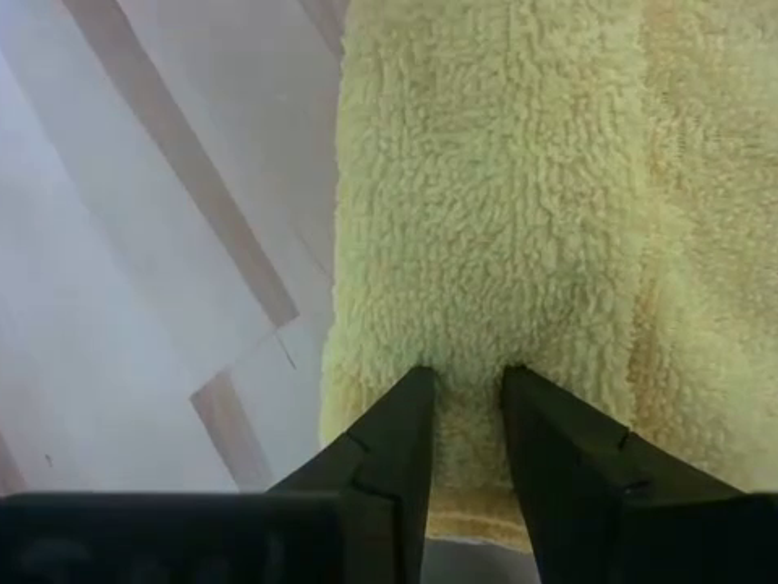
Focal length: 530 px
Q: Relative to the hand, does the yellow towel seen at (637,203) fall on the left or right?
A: right
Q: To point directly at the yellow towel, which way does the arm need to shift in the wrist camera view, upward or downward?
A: up
